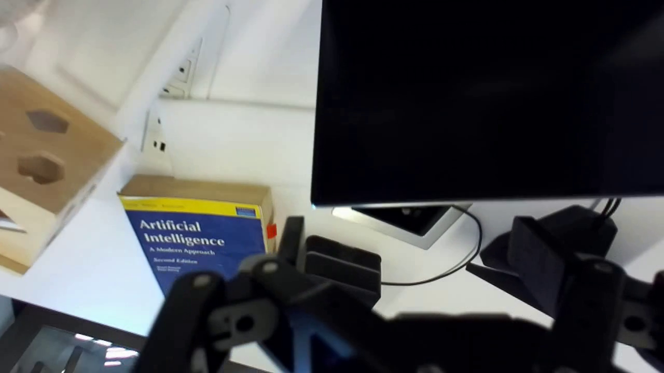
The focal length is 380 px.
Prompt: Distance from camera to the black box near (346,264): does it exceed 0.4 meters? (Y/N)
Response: Y

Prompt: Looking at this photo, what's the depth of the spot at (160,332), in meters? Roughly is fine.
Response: That's 0.09 meters.

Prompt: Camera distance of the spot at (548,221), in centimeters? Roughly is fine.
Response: Depth: 48 centimeters.

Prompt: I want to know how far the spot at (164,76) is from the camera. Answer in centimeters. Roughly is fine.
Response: Depth: 38 centimeters.

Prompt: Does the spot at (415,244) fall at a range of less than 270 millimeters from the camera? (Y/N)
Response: N

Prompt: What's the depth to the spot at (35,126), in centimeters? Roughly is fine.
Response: I'd say 41 centimeters.

